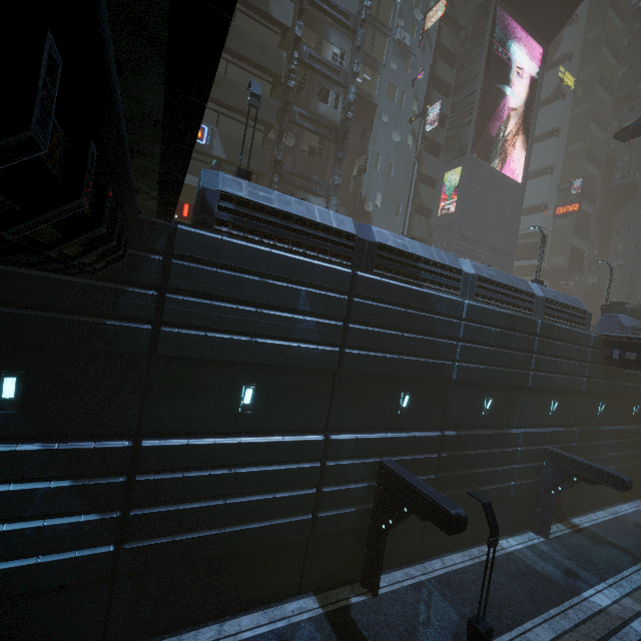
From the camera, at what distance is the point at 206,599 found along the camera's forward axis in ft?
33.0

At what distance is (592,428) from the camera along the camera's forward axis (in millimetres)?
20984

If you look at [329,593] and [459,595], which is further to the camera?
[459,595]

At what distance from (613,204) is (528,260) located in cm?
2559

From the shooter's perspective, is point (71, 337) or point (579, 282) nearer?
point (71, 337)

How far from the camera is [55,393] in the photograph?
26.0ft

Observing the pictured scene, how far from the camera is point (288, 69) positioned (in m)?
20.6

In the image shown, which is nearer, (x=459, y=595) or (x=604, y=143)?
(x=459, y=595)

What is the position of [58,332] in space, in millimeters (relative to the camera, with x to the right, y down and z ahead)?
(-6279, 276, 7684)

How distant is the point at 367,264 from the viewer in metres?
12.2

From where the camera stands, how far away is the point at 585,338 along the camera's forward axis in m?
19.5

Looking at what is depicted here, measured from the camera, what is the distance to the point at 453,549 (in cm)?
1550

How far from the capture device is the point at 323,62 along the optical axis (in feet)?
72.3

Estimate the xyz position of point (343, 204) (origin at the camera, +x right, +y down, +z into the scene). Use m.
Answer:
(2.05, -10.55, 29.22)

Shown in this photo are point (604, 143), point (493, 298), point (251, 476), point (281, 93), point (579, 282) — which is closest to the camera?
point (251, 476)

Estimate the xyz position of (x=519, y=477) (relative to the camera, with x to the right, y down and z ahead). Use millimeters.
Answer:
(10739, 8467, 17312)

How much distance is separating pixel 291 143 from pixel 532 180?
48.0 meters

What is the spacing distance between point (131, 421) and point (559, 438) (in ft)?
72.9

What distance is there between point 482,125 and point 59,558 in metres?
80.6

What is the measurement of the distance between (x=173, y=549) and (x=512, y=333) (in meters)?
16.6

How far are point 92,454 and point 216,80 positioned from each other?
19227mm

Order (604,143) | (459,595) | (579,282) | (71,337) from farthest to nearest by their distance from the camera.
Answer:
(579,282) > (604,143) > (459,595) > (71,337)

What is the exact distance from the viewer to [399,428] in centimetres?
1329
